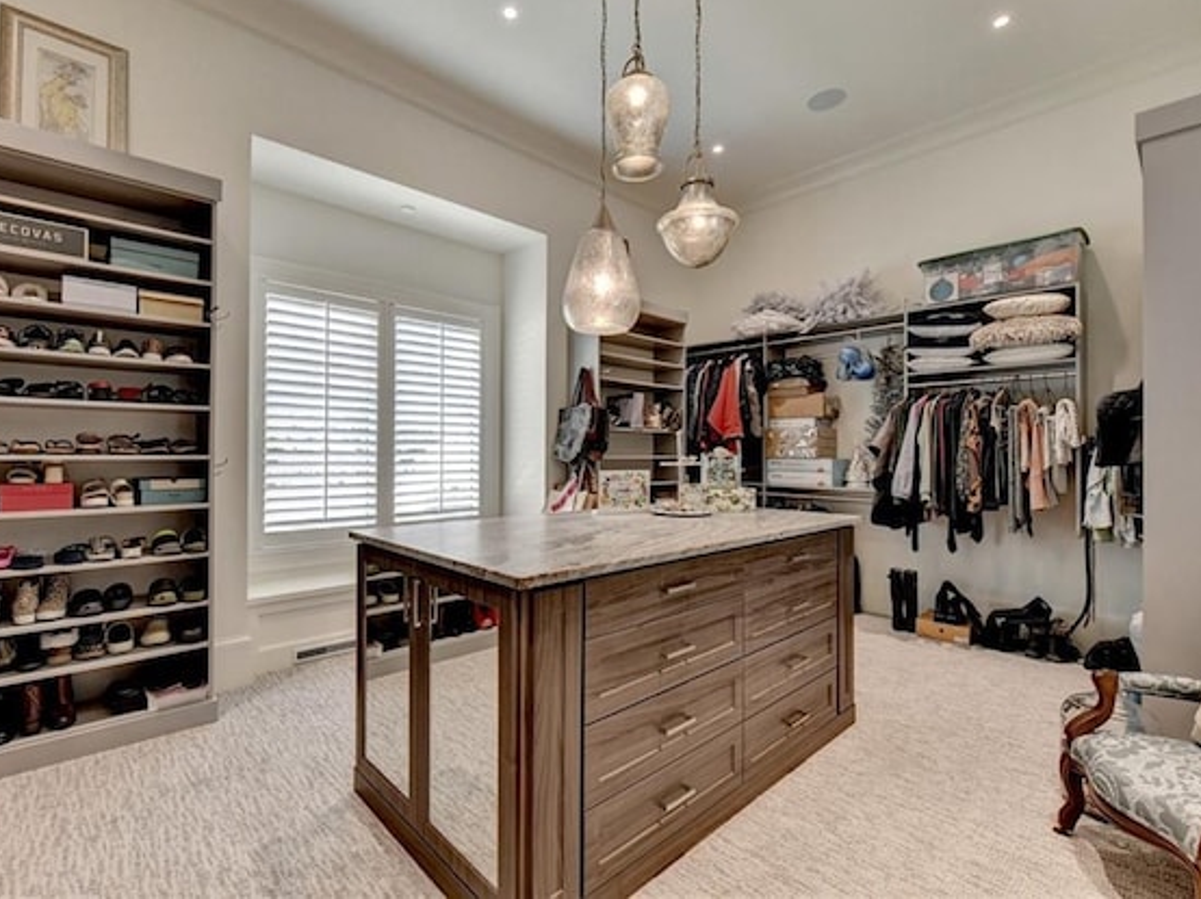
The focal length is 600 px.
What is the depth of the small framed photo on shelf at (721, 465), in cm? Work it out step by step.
Edge pixels: (721, 445), (721, 489)
Physical size ~ 21.5 cm
Apparent size = 489 - 445 = 44 px
Distance from the camera = focal length * physical size / apparent size = 600 * 21.5 / 44 = 293.2 cm
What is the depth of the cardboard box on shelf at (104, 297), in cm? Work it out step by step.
Edge pixels: (60, 289), (138, 300)
Physical size ~ 33.0 cm
Apparent size = sqrt((138 - 60)**2 + (300 - 289)**2) = 79 px
Distance from the camera = focal length * physical size / apparent size = 600 * 33.0 / 79 = 250.6 cm
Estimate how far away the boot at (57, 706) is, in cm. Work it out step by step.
Edge pixels: (55, 677), (63, 730)
Physical size ~ 21.7 cm
Apparent size = sqrt((63 - 55)**2 + (730 - 677)**2) = 54 px
Distance from the camera = focal length * physical size / apparent size = 600 * 21.7 / 54 = 241.1 cm
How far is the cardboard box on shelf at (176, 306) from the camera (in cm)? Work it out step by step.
Edge pixels: (138, 302), (205, 311)
Physical size ~ 30.4 cm
Apparent size = sqrt((205 - 138)**2 + (311 - 302)**2) = 68 px
Distance from the camera = focal length * physical size / apparent size = 600 * 30.4 / 68 = 268.2 cm
